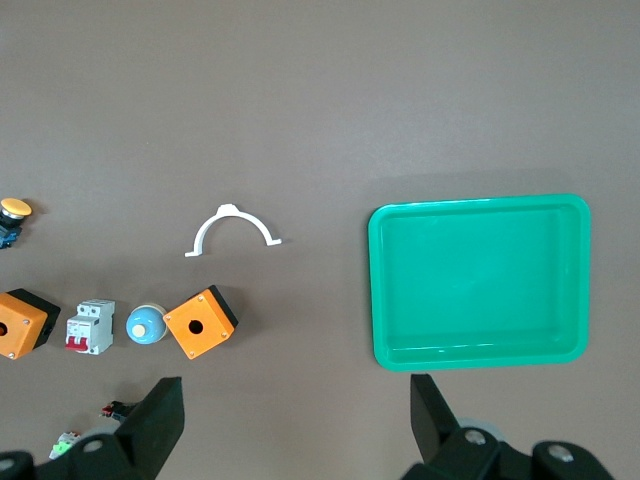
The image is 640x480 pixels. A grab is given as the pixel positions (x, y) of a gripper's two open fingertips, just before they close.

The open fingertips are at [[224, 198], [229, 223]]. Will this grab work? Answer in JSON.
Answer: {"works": true}

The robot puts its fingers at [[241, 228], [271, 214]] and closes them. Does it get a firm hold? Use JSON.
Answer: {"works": true}

